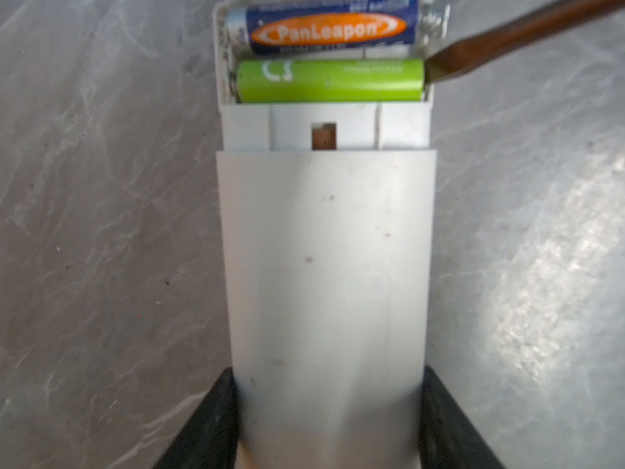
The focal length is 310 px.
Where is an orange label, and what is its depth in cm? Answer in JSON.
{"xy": [346, 26], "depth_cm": 6.9}
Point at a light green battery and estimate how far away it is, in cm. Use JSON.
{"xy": [392, 78], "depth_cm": 7.0}
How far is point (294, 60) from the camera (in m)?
0.073
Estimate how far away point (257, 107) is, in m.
0.073
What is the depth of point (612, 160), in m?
0.074
